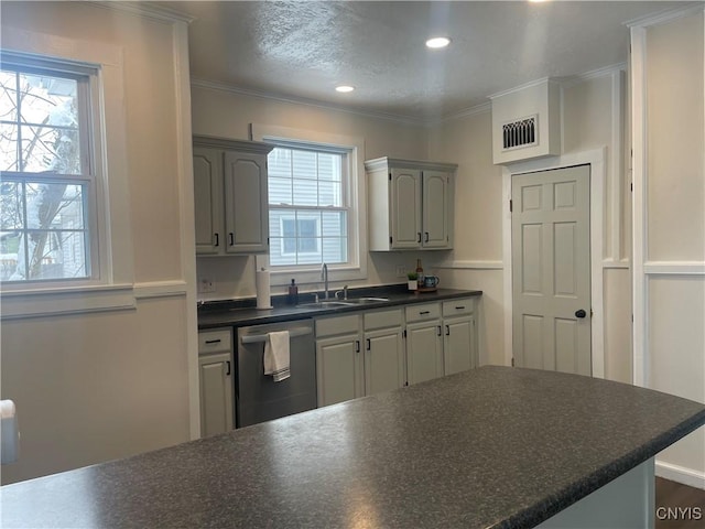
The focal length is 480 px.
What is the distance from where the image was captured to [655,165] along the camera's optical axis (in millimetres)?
2803

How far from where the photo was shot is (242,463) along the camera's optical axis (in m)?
1.05

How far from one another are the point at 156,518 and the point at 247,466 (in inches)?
8.9

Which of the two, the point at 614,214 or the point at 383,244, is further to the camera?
the point at 383,244

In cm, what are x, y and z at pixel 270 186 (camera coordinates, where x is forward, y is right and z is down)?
(405, -69, -65)

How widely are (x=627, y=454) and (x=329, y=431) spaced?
68 centimetres

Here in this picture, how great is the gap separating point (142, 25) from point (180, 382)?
1908mm

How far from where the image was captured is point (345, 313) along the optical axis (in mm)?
3613

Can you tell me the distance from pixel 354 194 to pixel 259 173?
46.6 inches

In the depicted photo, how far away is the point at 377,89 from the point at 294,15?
1.41 meters

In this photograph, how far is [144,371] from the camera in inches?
100.0

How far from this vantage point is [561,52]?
10.7ft

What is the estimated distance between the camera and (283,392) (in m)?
3.27

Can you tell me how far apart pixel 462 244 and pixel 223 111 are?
2.56 m

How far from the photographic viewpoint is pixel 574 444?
3.60 ft

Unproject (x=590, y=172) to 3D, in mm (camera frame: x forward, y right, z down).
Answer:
(3711, 1835, -708)

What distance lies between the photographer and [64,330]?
2328mm

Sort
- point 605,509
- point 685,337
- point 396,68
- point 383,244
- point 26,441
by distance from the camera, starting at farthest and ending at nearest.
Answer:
point 383,244, point 396,68, point 685,337, point 26,441, point 605,509

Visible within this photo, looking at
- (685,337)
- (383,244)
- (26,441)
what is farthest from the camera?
(383,244)

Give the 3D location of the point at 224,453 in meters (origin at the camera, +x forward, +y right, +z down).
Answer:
(1.11, -0.30, 0.44)

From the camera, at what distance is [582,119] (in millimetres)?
3775

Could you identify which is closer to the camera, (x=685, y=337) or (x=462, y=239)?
(x=685, y=337)
